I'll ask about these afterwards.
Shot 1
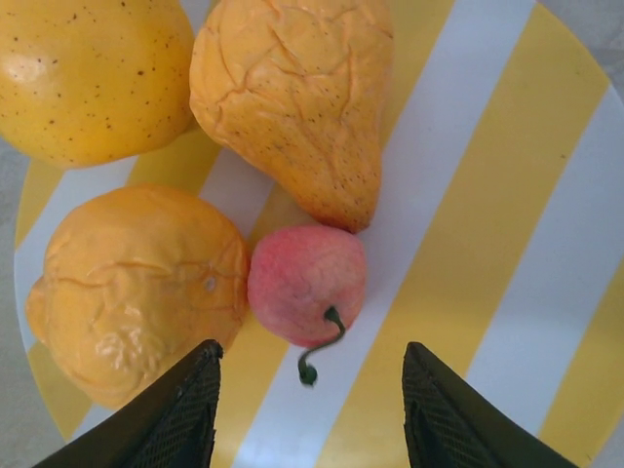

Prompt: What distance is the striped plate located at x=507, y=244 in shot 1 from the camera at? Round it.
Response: 14 cm from the camera.

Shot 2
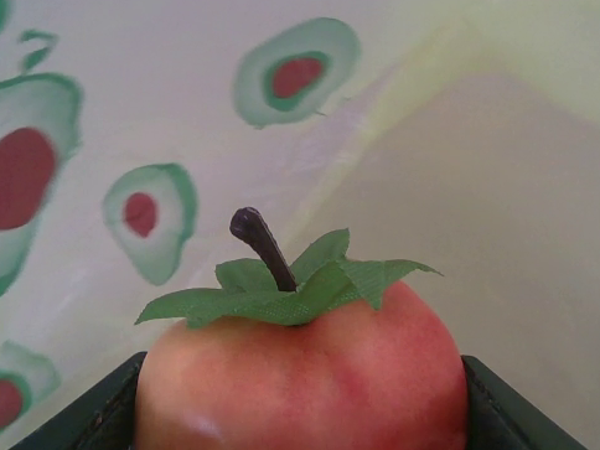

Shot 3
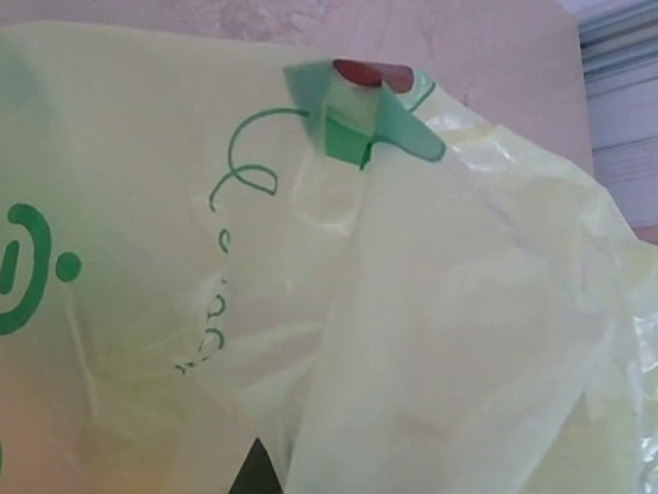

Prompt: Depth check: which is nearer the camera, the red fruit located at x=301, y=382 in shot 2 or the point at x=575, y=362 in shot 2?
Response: The red fruit located at x=301, y=382 in shot 2 is in front.

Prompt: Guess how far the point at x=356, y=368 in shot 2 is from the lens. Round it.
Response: 8 cm.

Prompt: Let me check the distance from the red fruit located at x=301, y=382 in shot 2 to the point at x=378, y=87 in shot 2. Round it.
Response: Somewhere around 19 cm.

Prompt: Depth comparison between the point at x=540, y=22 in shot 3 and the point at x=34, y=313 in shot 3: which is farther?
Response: The point at x=540, y=22 in shot 3.

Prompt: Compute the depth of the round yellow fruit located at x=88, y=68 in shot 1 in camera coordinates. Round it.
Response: Roughly 11 cm from the viewpoint.

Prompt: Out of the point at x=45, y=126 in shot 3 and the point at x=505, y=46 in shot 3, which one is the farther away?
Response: I'd go with the point at x=505, y=46 in shot 3.

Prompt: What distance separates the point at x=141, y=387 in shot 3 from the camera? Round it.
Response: 16 cm from the camera.

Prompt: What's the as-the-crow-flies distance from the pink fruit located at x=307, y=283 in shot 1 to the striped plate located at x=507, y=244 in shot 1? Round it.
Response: 8 cm

